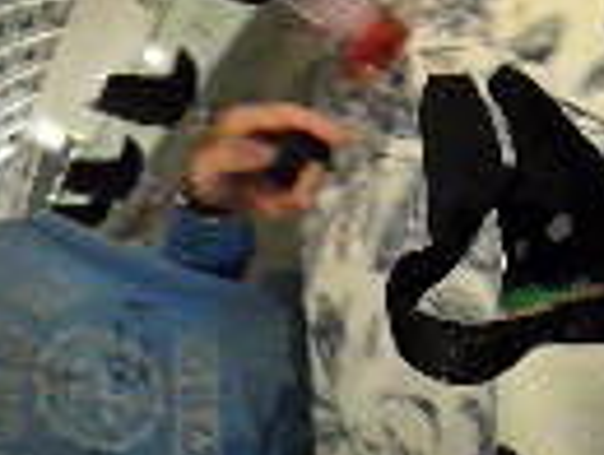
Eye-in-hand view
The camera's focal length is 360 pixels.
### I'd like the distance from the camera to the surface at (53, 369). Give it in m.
It's about 0.277 m away.

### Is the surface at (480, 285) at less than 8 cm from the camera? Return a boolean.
False

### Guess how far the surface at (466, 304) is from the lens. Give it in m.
0.189 m or so.

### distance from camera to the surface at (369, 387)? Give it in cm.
That's 22.1 cm.

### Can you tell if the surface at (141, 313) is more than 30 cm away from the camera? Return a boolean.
True

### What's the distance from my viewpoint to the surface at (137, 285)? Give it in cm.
Close to 39.7 cm.

